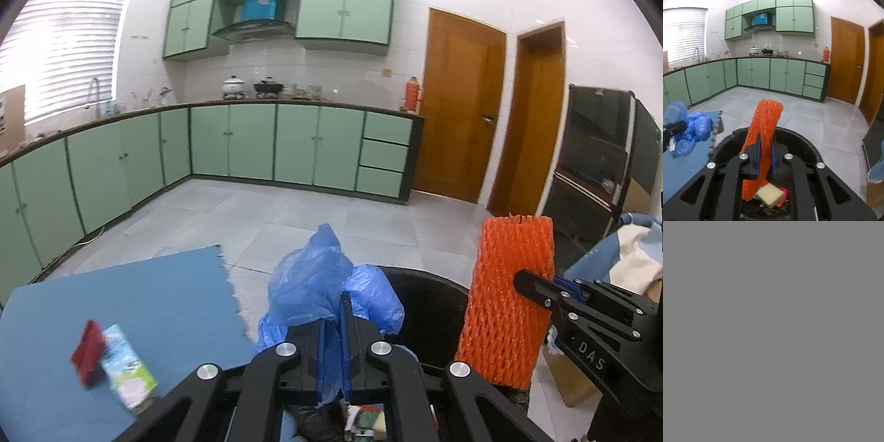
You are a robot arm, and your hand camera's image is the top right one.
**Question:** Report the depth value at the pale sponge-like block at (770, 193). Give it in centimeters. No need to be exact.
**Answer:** 29 centimeters.

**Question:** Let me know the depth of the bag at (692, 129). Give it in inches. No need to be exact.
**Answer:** 5 inches.

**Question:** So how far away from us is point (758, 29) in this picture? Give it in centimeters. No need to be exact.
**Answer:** 189 centimeters.

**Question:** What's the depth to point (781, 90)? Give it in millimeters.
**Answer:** 2142 millimeters.

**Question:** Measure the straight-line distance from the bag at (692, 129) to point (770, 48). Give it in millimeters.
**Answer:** 2670 millimeters.

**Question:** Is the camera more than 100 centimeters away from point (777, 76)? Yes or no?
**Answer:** Yes.

